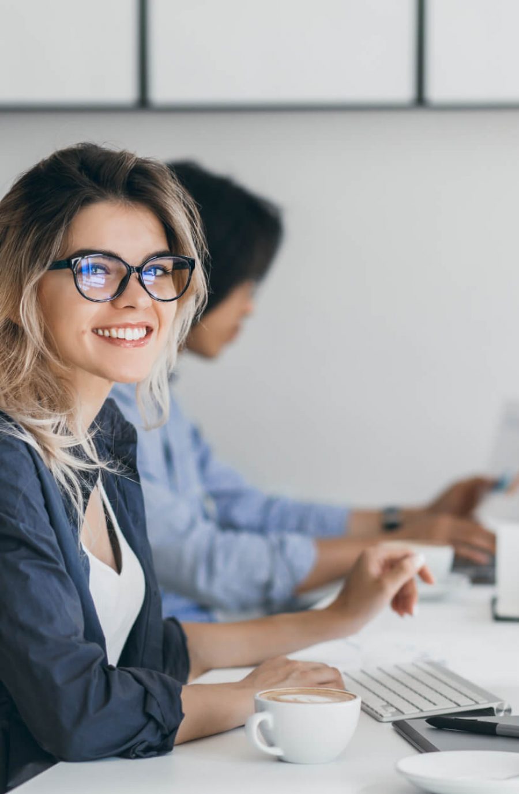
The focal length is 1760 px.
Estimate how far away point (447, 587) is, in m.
2.28
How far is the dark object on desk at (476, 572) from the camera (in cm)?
250.1
